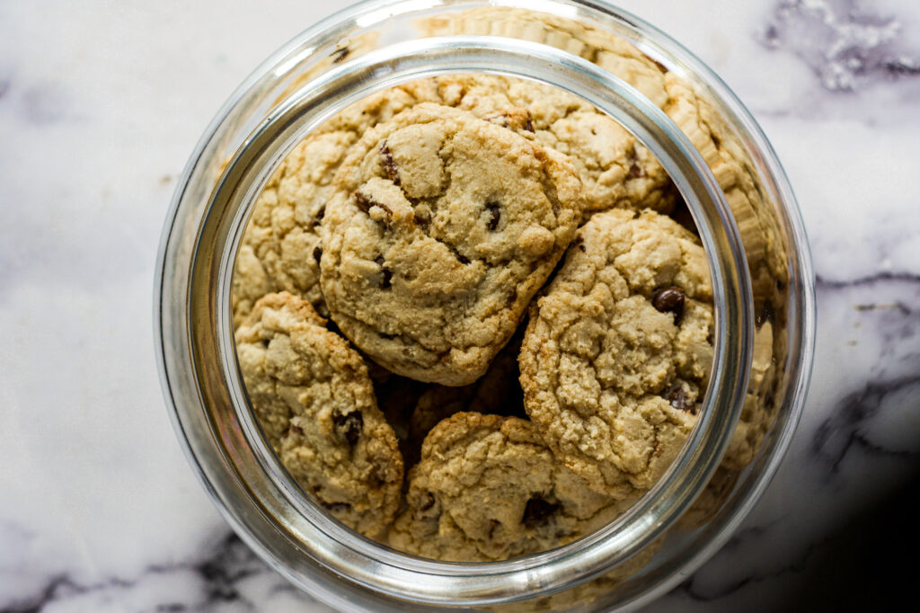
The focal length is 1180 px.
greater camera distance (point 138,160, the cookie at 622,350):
Point 138,160
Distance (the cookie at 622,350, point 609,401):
1.2 centimeters
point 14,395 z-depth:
35.3 centimeters
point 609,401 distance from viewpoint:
27.8 centimeters
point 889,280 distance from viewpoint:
33.7 centimeters
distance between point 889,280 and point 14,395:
25.9 centimeters
